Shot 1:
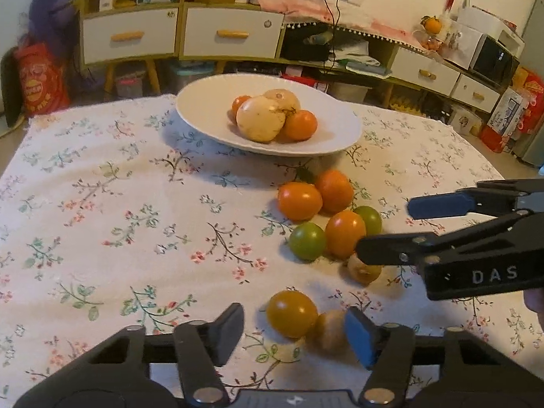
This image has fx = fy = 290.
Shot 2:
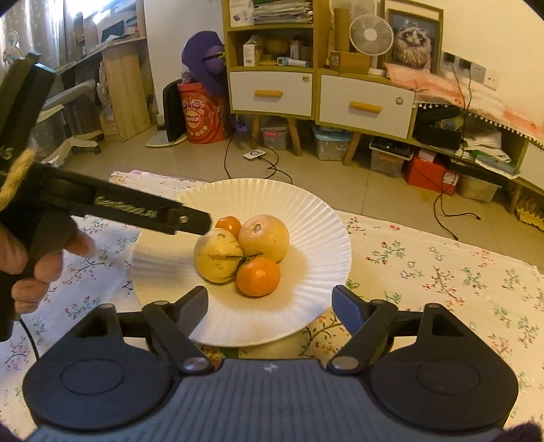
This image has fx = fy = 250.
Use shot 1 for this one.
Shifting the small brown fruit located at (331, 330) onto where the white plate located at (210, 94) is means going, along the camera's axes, 12.4 centimeters left, 23.2 centimeters up and 14.4 centimeters forward.
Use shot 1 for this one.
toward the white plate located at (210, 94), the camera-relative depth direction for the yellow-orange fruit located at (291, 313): farther
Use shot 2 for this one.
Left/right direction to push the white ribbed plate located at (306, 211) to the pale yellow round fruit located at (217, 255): left.
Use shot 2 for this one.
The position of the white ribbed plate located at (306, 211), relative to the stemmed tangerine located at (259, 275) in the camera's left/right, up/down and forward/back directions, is 4.9 centimeters right, 5.9 centimeters up and 6.7 centimeters forward.
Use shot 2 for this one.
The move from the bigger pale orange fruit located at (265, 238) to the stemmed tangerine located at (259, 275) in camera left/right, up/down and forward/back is 0.5 centimeters left, 3.0 centimeters down and 2.4 centimeters back.
